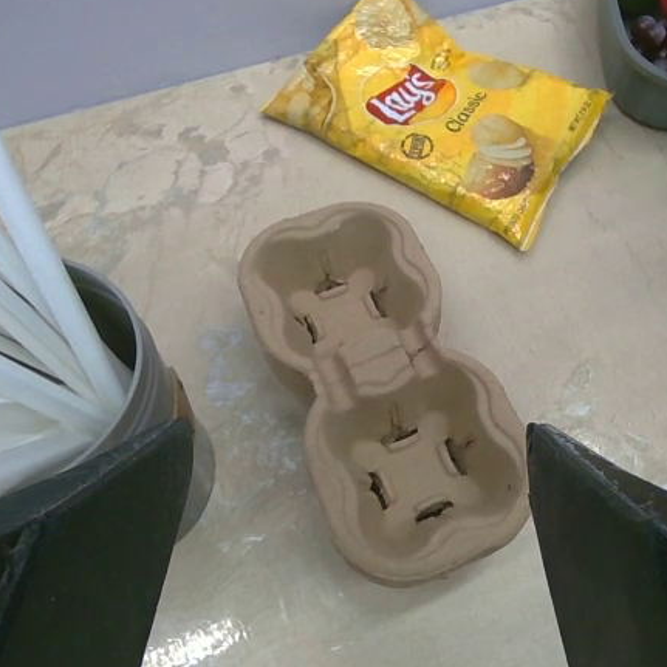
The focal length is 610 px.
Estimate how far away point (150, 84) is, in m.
0.501
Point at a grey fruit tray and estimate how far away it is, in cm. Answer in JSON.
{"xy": [661, 99], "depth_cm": 48.7}
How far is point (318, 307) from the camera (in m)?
0.377
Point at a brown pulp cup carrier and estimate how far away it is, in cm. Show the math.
Pixel: (413, 429)
Edges: (308, 419), (470, 358)
Span in the image = √((470 − 308)² + (419 − 358)²) = 173 px
Actual span ≈ 8.9 cm
Depth = focal length × actual span ÷ span in the image = 610 × 8.9 ÷ 173 = 31.4 cm
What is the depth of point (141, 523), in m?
0.117
